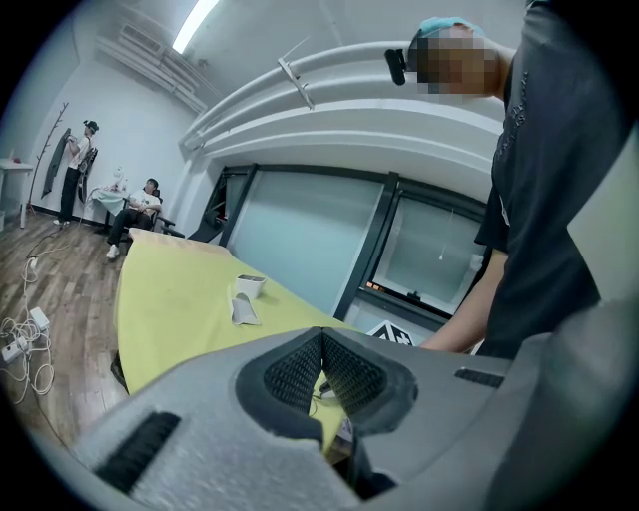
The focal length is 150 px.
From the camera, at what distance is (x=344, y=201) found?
1243 mm

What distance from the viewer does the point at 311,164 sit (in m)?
1.362

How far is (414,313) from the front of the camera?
2.845 feet

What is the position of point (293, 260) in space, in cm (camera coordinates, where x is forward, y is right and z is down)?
(137.8, -24.7, 6.4)

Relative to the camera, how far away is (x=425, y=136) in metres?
0.705

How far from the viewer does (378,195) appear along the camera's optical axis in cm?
112.5

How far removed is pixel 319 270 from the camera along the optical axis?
125.6 centimetres

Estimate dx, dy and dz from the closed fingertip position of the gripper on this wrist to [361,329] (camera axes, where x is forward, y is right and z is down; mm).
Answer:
(943, 312, 524)

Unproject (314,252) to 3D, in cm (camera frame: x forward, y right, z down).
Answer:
(130.1, -5.0, -1.8)

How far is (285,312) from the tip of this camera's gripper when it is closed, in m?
0.566

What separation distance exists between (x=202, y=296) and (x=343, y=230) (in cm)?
104.3

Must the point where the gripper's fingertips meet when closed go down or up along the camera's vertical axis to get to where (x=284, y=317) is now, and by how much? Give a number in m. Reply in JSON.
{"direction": "down", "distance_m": 0.204}

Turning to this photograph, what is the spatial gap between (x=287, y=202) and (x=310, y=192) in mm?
274

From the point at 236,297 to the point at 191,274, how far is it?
0.817 ft

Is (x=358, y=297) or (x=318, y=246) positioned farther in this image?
(x=318, y=246)

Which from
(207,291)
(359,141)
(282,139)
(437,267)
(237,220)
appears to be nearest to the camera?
(207,291)

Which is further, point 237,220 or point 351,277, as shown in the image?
point 237,220

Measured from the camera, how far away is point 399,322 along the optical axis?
0.949m

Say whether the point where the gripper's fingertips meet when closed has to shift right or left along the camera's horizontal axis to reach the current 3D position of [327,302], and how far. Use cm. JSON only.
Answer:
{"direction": "right", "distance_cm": 5.8}

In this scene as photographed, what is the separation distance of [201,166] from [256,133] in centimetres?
157.2

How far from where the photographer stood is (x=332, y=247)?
1.234 metres

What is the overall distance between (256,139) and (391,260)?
6.500ft

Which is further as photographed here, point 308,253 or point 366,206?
point 308,253

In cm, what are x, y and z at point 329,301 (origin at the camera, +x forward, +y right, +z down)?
(117.8, 8.2, 38.6)

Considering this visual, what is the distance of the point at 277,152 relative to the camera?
4.301 feet

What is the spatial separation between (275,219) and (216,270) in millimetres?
948

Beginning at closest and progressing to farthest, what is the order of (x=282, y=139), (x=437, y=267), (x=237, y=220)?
(x=437, y=267), (x=282, y=139), (x=237, y=220)
